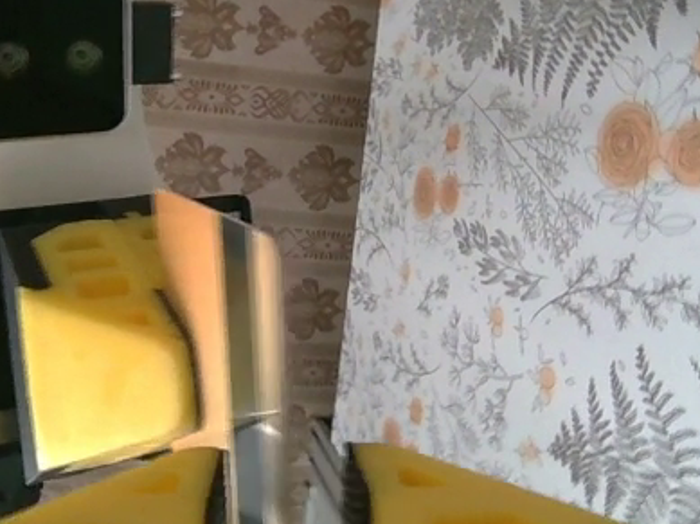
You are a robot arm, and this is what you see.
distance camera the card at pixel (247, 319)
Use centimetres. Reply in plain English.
Close to 9.9 cm.
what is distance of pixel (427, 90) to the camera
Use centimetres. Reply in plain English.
54.2 cm from the camera.
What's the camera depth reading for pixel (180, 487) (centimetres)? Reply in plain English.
Approximately 7.9 cm.
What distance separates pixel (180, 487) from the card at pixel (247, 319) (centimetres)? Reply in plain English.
The distance is about 2.7 cm.
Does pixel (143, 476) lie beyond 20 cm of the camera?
no
